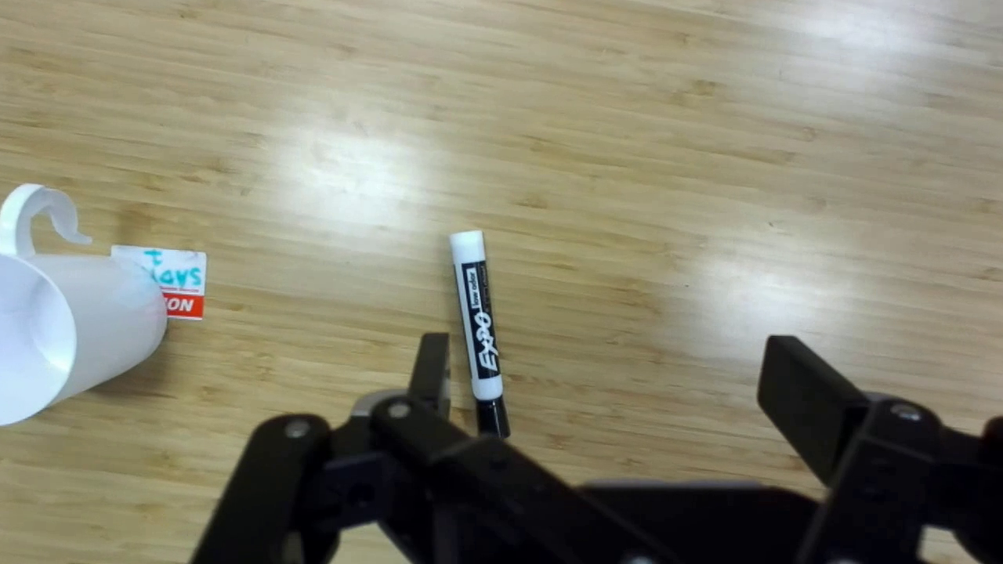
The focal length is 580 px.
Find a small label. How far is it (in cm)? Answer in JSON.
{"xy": [475, 269], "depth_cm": 29.8}
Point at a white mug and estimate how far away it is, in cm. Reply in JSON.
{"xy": [81, 302], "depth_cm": 24.5}
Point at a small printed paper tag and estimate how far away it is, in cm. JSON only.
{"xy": [175, 267], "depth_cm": 31.0}
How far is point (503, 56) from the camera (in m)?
0.312
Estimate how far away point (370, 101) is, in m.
0.309
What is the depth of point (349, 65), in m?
0.307
